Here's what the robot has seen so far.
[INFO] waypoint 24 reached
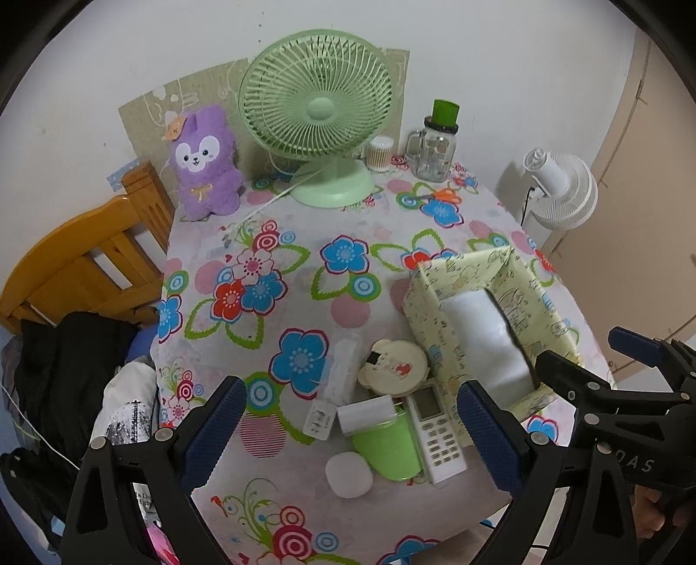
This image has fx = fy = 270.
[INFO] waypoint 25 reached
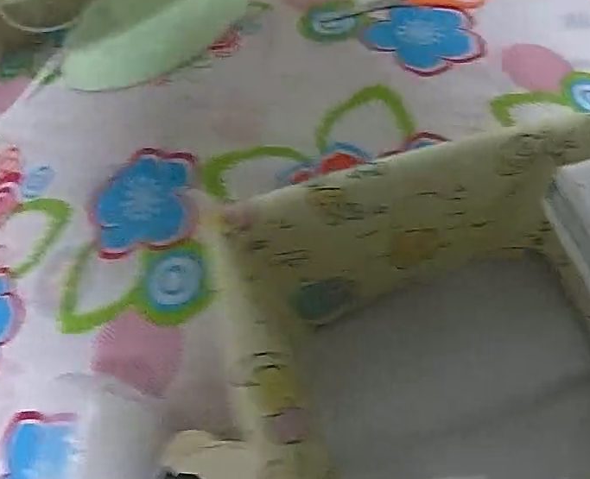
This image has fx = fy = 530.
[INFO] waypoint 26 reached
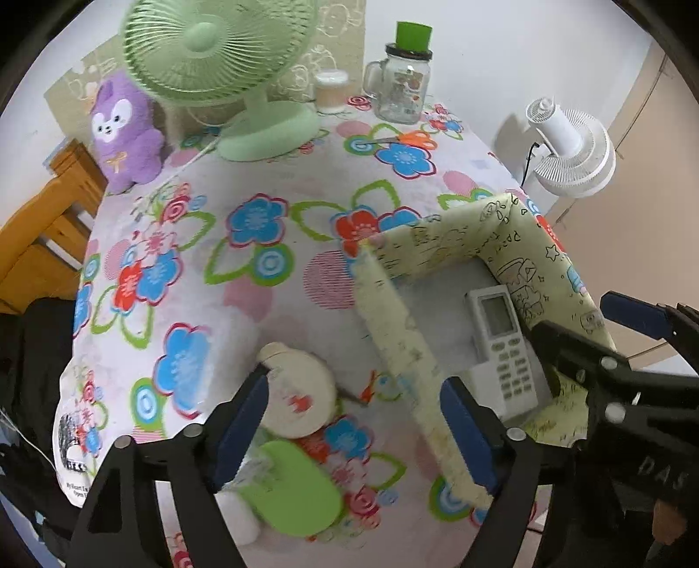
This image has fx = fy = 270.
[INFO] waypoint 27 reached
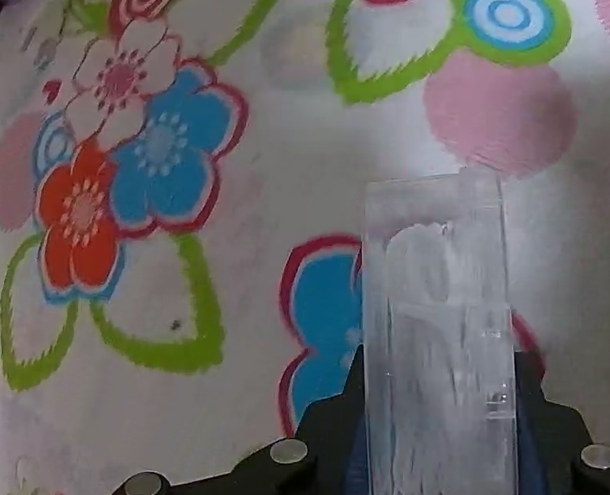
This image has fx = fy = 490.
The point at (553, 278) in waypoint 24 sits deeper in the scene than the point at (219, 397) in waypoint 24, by three hundred sixteen millimetres.
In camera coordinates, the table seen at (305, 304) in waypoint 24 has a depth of three hundred sixty-nine millimetres.
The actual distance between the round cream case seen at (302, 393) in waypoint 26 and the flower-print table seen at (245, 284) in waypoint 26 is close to one hundred twenty-five millimetres.
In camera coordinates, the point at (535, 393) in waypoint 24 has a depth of two hundred fifty-two millimetres.
